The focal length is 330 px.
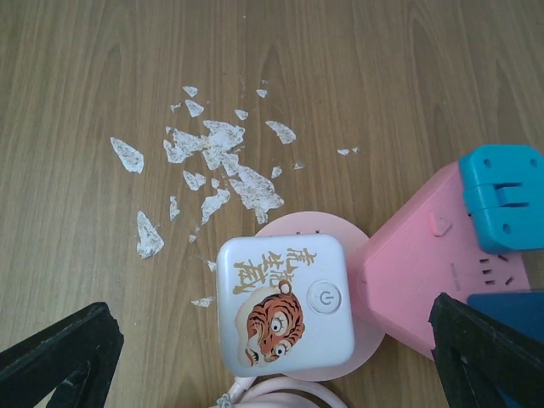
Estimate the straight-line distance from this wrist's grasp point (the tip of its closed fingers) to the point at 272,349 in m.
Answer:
0.044

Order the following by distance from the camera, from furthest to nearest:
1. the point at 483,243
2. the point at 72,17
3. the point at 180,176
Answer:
1. the point at 72,17
2. the point at 180,176
3. the point at 483,243

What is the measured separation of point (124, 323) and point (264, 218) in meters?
0.117

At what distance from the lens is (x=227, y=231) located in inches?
9.41

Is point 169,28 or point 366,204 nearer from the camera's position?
point 366,204

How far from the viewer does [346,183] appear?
0.853 feet

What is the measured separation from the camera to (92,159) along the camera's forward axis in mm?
246

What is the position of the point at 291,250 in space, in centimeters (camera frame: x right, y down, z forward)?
(0.8, 1.9, 14.4)

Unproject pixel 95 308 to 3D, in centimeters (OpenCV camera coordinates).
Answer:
(-4.6, 2.7, 8.5)

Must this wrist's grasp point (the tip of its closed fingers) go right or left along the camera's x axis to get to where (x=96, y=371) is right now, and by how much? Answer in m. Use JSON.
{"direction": "left", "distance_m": 0.045}

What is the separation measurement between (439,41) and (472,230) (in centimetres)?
21.3

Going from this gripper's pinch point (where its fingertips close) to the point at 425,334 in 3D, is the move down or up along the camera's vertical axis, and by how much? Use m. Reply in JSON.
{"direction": "down", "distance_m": 0.036}

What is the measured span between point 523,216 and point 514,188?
0.017 m

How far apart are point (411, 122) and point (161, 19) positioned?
23.6cm

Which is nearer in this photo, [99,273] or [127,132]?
[99,273]

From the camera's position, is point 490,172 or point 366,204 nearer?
point 490,172

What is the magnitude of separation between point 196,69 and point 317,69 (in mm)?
104

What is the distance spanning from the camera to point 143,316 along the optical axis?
21.6 cm

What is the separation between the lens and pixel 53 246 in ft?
0.736

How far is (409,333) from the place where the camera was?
17.5 cm

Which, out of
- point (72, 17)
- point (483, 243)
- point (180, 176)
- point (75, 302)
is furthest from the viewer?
point (72, 17)

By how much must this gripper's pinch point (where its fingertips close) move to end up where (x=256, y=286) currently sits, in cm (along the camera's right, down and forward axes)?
(-0.8, 0.0, 4.2)

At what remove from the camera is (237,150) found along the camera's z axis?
25.9 centimetres

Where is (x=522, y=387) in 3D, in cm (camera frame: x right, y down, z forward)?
(4.6, 3.4, 6.1)

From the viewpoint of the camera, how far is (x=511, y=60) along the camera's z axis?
1.039 feet

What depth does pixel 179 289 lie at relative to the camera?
0.734 ft

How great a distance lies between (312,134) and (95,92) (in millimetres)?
177
